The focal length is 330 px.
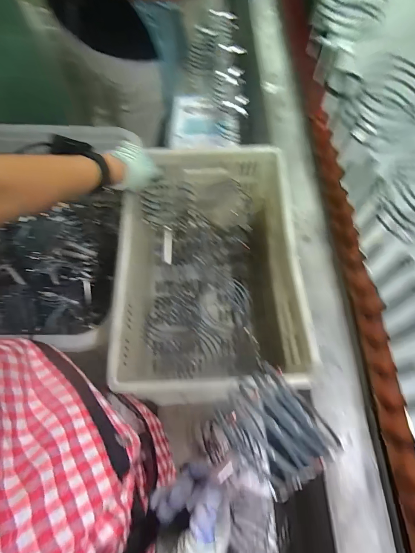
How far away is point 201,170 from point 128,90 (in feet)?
2.03

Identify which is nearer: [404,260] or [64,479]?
[64,479]

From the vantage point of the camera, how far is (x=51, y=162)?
0.45 m

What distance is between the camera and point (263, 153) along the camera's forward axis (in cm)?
68.8

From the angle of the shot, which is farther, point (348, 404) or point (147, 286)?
point (147, 286)

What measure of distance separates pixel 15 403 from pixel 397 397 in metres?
0.53

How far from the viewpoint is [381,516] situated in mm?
496

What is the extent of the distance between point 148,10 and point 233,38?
17.36 inches

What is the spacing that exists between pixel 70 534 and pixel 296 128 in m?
0.91

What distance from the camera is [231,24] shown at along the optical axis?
1248mm

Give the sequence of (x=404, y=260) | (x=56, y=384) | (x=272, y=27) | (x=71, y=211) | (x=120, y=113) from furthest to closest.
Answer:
(x=120, y=113)
(x=272, y=27)
(x=71, y=211)
(x=404, y=260)
(x=56, y=384)

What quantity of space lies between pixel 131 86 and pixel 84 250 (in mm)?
623

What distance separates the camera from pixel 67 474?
0.27 meters

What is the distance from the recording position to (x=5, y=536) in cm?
21.2

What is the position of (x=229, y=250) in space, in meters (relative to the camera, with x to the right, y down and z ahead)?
(0.060, -0.070, 0.903)

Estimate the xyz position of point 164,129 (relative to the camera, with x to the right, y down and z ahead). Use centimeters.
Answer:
(-16.1, -54.5, 123.0)

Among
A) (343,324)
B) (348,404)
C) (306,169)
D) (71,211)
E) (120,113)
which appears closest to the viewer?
(348,404)

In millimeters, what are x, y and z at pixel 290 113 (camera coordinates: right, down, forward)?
(215, -422, 860)

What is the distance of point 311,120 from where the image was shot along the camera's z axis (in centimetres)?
82.5

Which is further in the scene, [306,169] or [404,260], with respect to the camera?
[306,169]

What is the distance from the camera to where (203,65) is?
1.21m

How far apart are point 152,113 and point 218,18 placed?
44.6cm

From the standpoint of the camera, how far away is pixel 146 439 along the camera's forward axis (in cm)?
53.1
